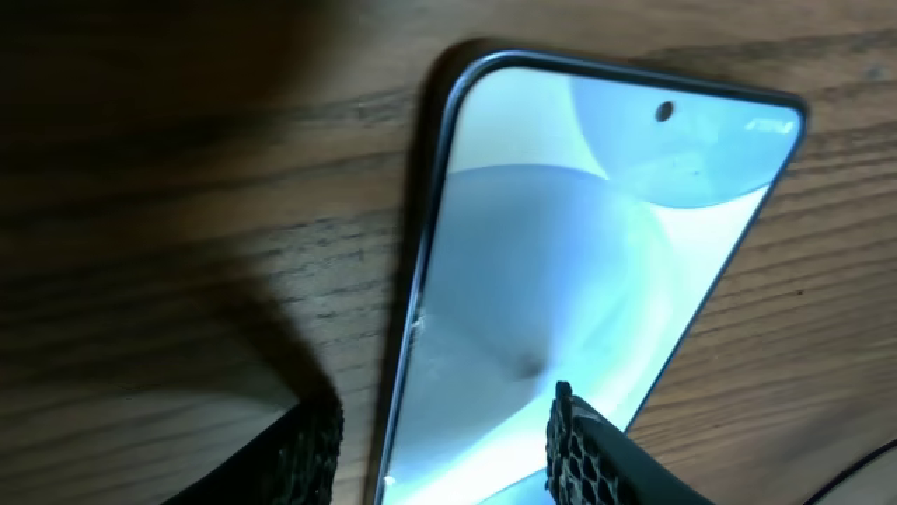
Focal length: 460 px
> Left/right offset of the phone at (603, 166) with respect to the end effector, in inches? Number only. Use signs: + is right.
1.1
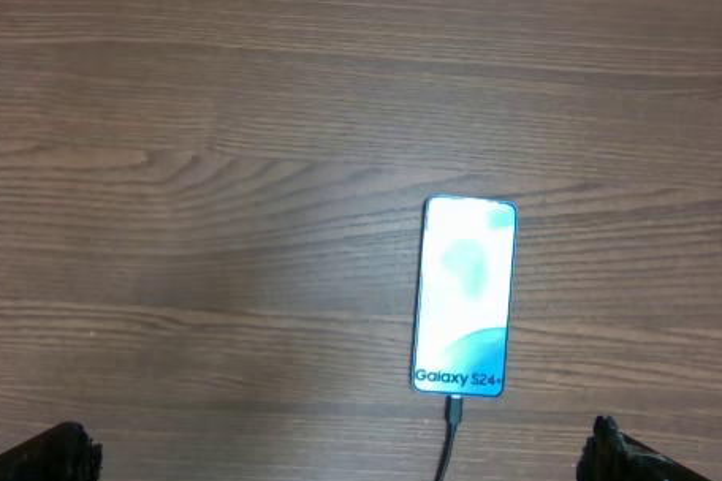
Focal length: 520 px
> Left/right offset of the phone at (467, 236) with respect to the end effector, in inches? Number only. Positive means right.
3.9
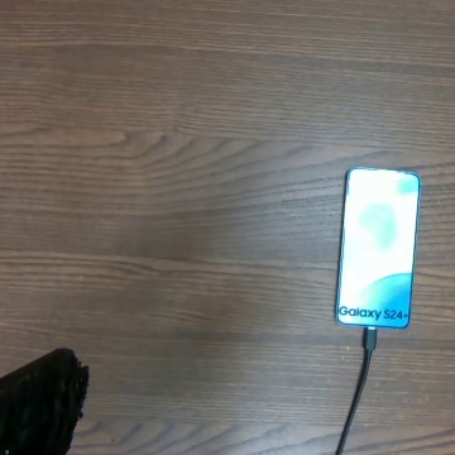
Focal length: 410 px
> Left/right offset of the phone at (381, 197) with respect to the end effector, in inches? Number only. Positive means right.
3.9
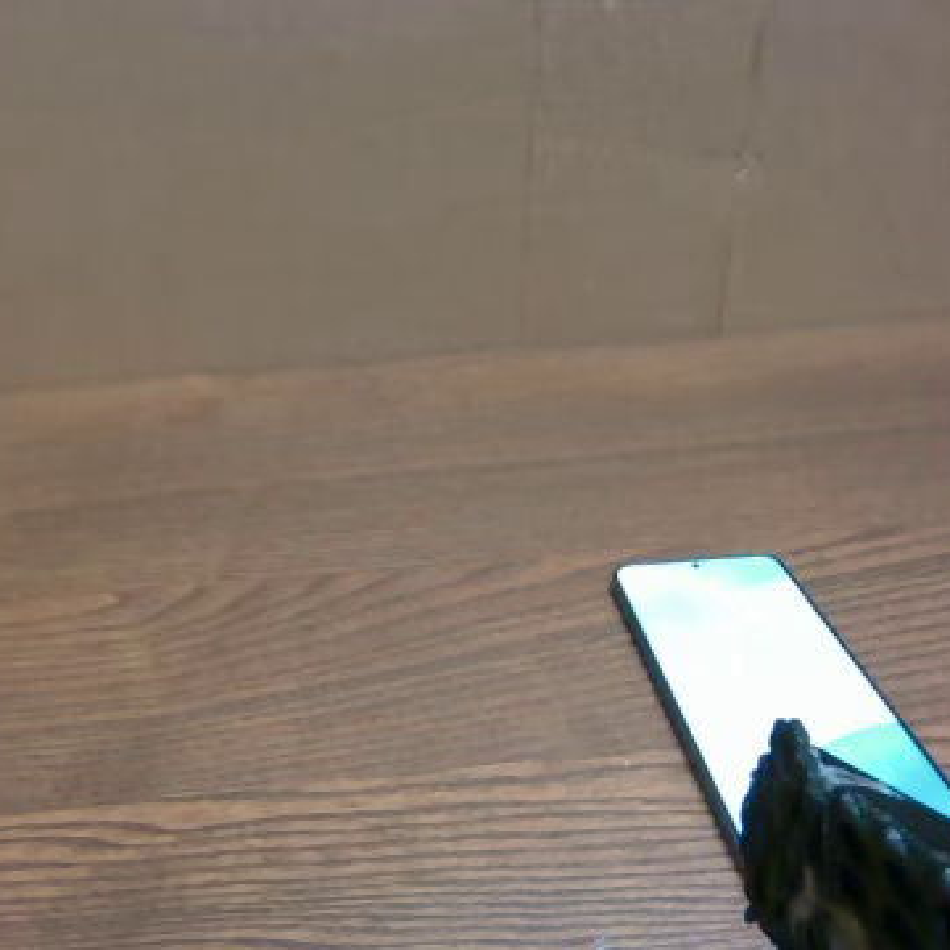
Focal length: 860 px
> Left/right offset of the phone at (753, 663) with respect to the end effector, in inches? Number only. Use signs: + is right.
6.0
